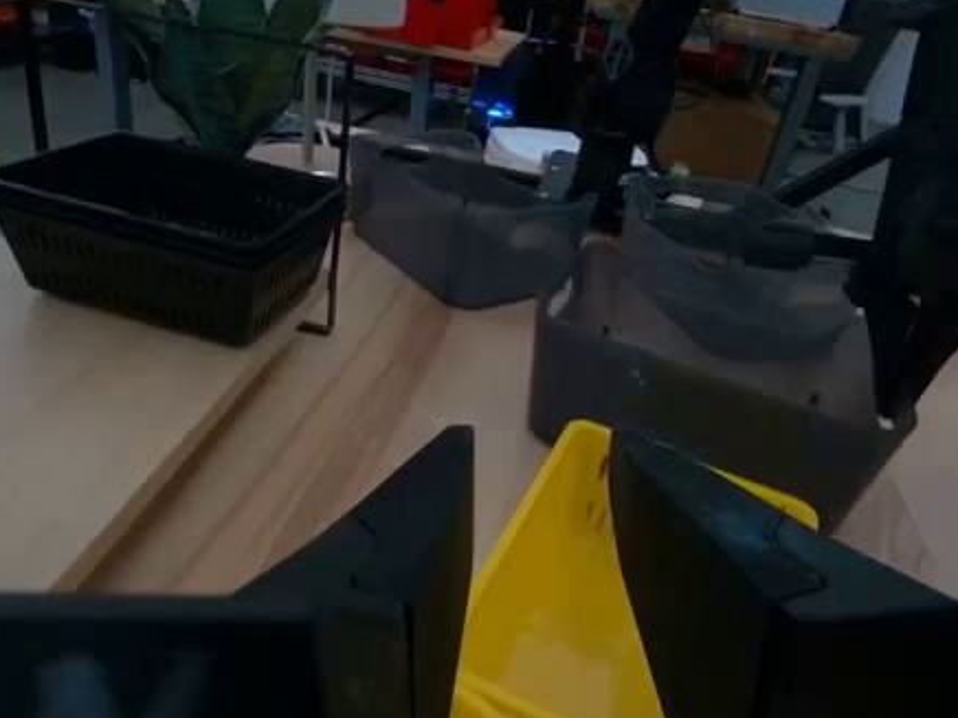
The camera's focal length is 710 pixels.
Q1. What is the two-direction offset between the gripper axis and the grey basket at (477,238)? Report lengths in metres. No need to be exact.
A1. left: 0.02 m, then down: 0.05 m

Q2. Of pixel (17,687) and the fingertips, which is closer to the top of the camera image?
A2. the fingertips

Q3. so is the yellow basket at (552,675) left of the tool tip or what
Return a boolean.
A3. false

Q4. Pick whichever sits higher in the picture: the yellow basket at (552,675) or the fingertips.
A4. the fingertips

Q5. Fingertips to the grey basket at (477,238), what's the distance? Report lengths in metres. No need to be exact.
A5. 0.43 m

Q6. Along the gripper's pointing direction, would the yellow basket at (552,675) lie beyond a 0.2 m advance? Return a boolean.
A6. false

